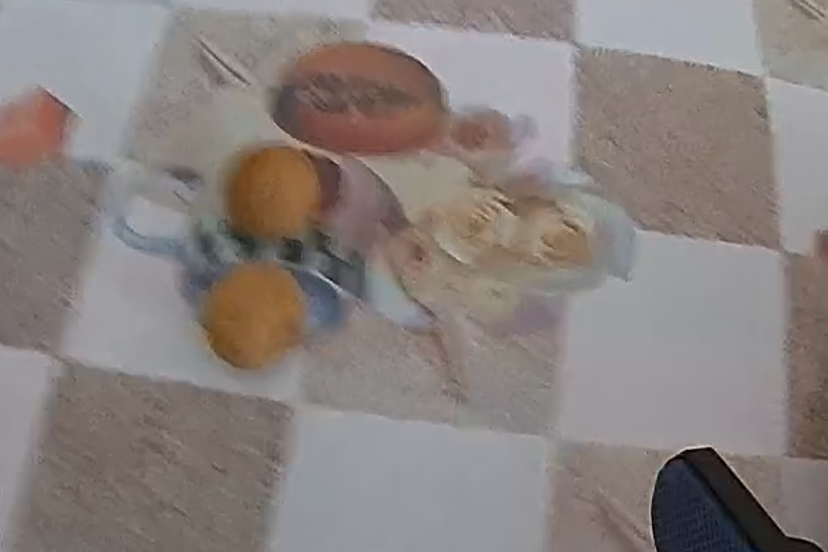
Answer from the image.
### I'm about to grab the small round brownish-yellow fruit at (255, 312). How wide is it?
About 26 millimeters across.

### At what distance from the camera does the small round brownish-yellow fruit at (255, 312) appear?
It's about 189 millimeters away.

